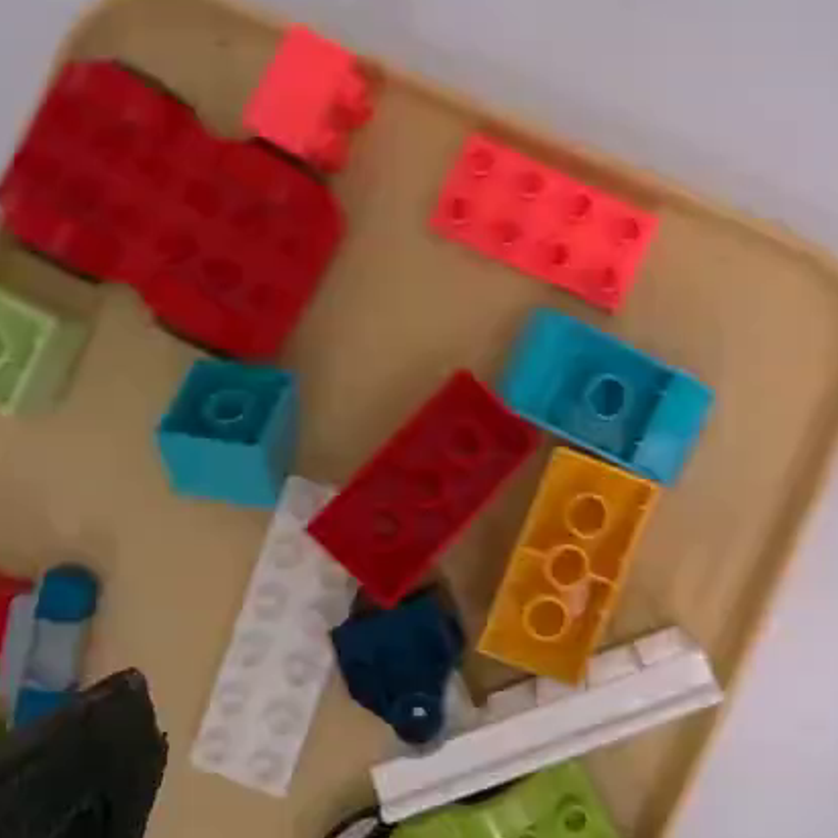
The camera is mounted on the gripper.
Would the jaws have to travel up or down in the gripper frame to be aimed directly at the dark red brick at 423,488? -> Down.
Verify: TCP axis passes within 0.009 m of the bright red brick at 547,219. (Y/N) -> N.
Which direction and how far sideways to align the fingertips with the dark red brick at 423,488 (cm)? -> 2.8 cm left.
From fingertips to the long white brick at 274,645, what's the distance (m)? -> 0.173 m.
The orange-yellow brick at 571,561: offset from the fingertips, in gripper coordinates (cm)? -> 1.4 cm right, 6.7 cm down, 12.2 cm forward.
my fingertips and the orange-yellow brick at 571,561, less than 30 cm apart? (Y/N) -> Y.
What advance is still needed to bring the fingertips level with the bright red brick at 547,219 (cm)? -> 17.7 cm.
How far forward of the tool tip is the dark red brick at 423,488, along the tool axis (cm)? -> 12.5 cm.
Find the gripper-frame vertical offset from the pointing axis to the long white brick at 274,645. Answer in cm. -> 9.8 cm down.
